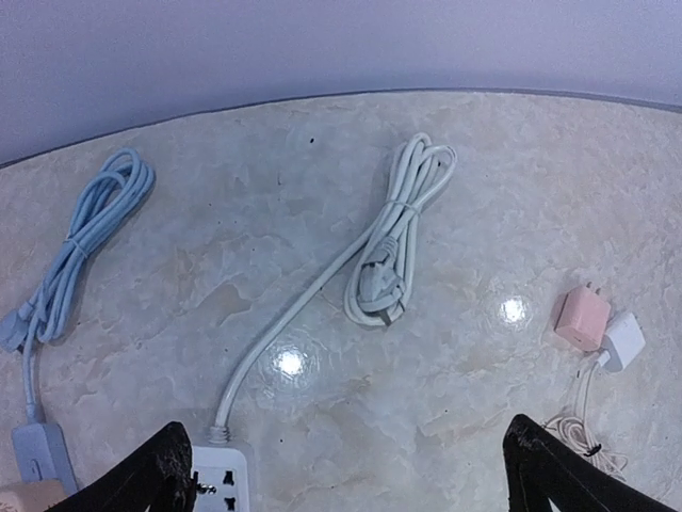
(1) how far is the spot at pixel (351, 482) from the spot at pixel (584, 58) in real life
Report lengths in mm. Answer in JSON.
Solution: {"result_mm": 524}
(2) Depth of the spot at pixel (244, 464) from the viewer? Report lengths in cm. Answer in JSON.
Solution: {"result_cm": 22}
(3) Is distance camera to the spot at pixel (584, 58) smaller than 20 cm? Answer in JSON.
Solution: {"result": false}
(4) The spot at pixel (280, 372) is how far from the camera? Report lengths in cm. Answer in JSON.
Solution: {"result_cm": 27}
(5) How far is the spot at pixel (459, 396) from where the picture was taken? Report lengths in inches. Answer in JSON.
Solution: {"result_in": 11}
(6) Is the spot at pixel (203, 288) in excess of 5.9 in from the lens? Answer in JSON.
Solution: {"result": true}
